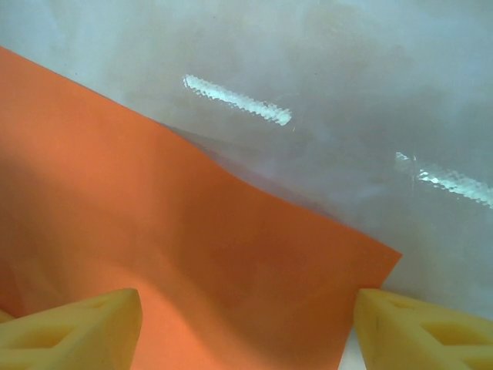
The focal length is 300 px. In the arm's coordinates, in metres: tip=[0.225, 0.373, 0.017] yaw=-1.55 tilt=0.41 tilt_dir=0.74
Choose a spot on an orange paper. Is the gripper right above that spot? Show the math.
Orange paper: pixel (249, 279)
Spot straight below the gripper: (255, 289)
Offset right in the picture ~ -0.002 m
Offset up in the picture ~ 0.003 m
Picture right, in the arm's axes = (cos(yaw), sin(yaw)) = (cos(-1.55), sin(-1.55)) = (0.021, -1.000)
Picture up, in the arm's axes = (-sin(yaw), cos(yaw)) = (1.000, 0.021)
Move = offset right * picture right + offset up * picture up = -0.002 * (0.021, -1.000) + 0.003 * (1.000, 0.021) = (0.003, 0.002) m
Target = tip + move = (0.225, 0.373) + (0.003, 0.002) = (0.228, 0.375) m
Length of the move = sqrt(0.003**2 + 0.002**2) = 0.004 m
Lined up (within 0.02 m)? 0.004 < 0.02, so yes
